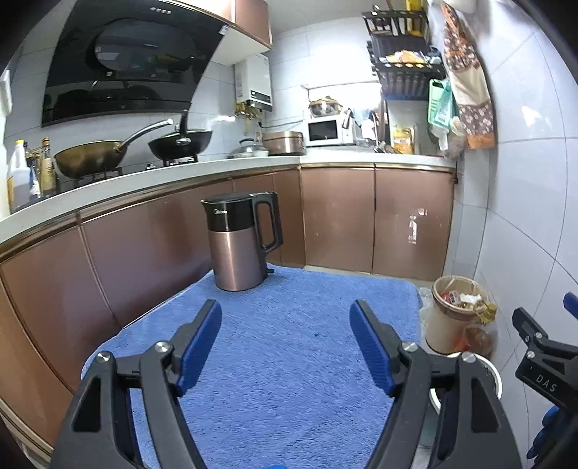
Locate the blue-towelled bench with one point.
[289, 361]

